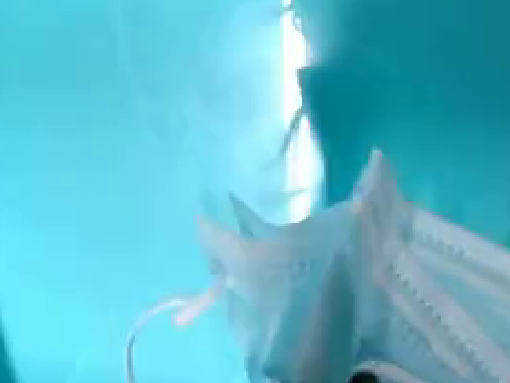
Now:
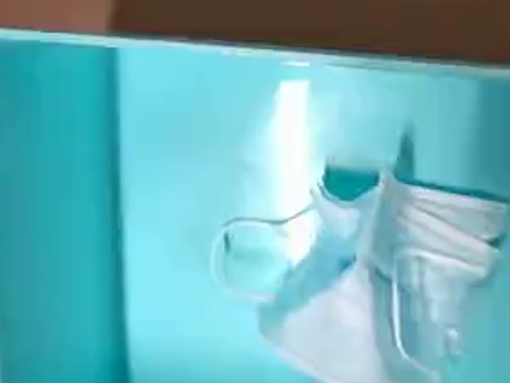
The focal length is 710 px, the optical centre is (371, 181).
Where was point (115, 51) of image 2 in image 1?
out of view
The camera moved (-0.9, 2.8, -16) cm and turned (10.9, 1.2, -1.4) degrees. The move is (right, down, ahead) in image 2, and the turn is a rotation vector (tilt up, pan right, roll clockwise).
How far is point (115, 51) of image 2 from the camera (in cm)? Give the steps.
Match in image 1: out of view, so can't triangulate
Depth ≈ 37.5 cm
